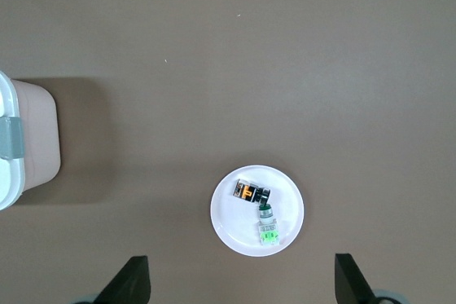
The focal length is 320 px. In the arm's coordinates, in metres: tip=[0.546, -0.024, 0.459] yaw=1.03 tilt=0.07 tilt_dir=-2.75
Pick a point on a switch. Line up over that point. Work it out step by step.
Switch: at (252, 191)
Going straight down, the gripper lands at: (268, 158)
Gap right in the picture ≈ -0.032 m
Gap up in the picture ≈ -0.061 m
Picture right, in the arm's axes = (cos(yaw), sin(yaw)) = (cos(1.03), sin(1.03)) = (0.515, 0.857)
Picture up, in the arm's axes = (-sin(yaw), cos(yaw)) = (-0.857, 0.515)
Move = gap right × picture right + gap up × picture up = -0.032 × (0.515, 0.857) + (-0.061) × (-0.857, 0.515) = (0.036, -0.059) m
New position = tip + move = (0.546, -0.024) + (0.036, -0.059) = (0.582, -0.083) m
Length of the move = √(0.036² + (-0.059)²) = 0.069 m
Already lined up (within 0.02 m)? 0.069 ≥ 0.02, so no
